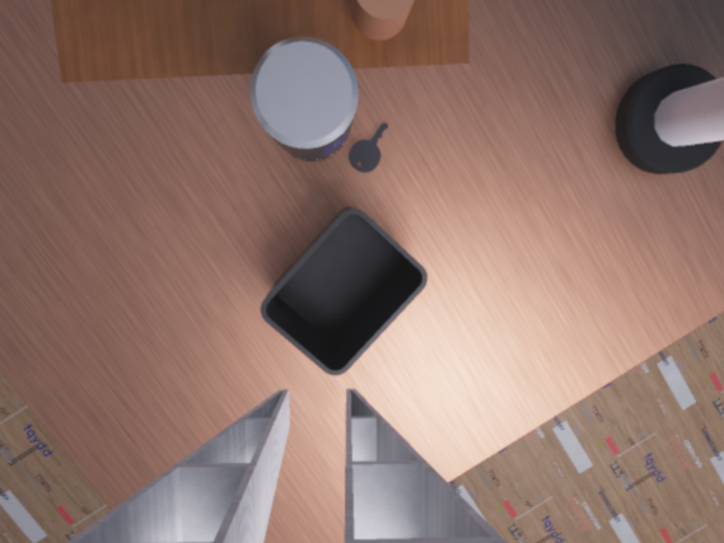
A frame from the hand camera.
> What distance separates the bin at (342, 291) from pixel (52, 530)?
They're about 1122 millimeters apart.
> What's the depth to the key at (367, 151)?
Roughly 422 millimeters.
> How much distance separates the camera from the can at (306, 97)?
299 millimeters or so.
